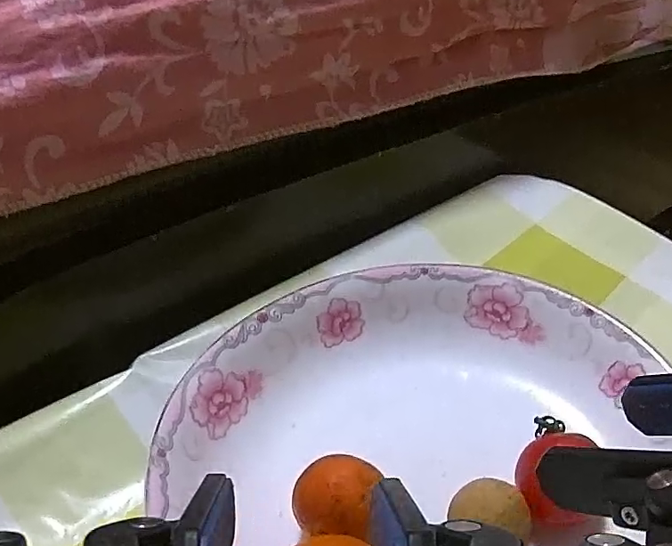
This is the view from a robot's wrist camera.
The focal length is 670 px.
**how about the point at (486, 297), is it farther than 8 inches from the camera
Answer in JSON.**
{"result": true}

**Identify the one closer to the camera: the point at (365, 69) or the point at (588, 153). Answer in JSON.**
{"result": "point at (365, 69)"}

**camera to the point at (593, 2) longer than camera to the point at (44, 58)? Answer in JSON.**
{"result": true}

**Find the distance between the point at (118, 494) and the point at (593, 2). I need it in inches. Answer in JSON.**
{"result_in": 14.8}

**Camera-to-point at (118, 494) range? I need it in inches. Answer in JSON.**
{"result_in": 8.2}

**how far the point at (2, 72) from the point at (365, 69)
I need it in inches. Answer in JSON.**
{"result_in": 6.4}

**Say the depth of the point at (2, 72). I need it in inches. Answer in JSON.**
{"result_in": 8.0}

